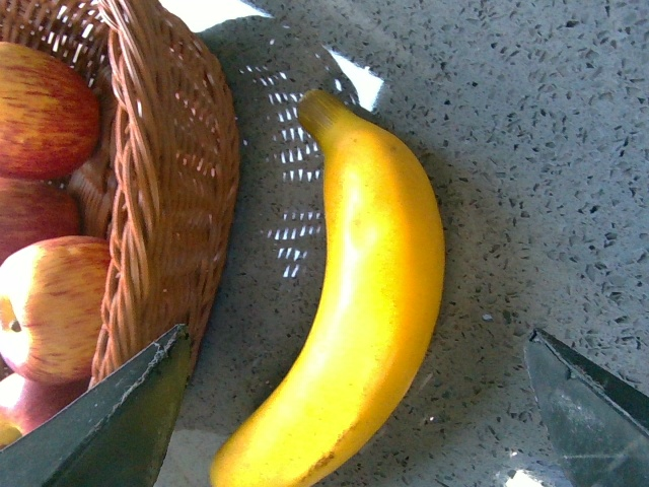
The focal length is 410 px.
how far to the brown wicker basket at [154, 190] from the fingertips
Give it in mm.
82 mm

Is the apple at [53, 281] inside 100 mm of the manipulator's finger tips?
No

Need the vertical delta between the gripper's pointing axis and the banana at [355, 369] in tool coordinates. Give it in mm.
Down 27 mm

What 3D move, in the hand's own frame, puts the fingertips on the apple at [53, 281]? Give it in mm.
Left 126 mm, down 30 mm, forward 68 mm

